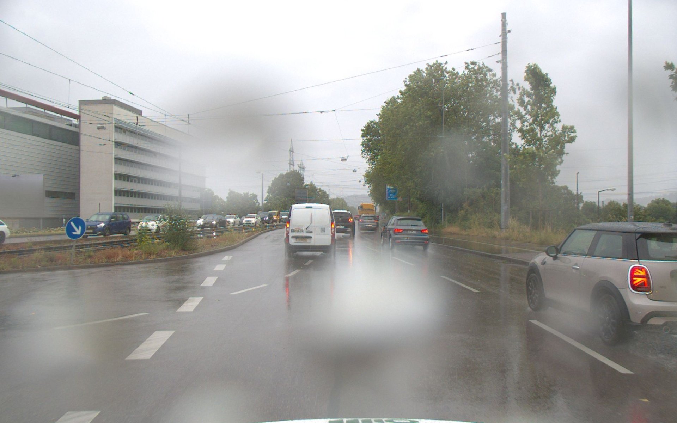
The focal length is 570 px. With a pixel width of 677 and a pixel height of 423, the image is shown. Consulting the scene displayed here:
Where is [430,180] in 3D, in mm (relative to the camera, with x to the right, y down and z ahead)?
(7723, -2327, 50998)

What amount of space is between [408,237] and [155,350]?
17.7 metres

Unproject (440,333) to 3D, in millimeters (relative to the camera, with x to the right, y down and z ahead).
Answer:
(1260, 1569, 7459)

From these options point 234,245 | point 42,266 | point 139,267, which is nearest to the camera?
point 42,266

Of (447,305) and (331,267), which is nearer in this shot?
(447,305)

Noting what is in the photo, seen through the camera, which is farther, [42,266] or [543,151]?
[543,151]

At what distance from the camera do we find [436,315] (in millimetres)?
8643

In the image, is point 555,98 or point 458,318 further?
point 555,98

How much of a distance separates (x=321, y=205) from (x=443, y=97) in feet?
104

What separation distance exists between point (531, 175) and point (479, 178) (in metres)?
14.9

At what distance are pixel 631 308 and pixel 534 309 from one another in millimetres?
2810

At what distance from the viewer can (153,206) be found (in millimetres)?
16146

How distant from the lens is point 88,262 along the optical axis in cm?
1536

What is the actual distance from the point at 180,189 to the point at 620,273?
1253cm

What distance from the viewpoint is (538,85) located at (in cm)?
2916

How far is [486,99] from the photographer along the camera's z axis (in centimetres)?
4764

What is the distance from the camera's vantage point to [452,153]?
152ft

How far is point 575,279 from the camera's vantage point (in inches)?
308

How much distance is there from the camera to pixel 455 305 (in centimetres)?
956

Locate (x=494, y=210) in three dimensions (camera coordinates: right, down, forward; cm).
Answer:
(957, 15, 3608)

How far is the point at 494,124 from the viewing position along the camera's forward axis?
48114 mm

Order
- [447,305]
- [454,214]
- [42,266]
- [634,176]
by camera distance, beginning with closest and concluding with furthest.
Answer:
[447,305], [42,266], [634,176], [454,214]

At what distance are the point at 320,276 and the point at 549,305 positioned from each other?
10.5m
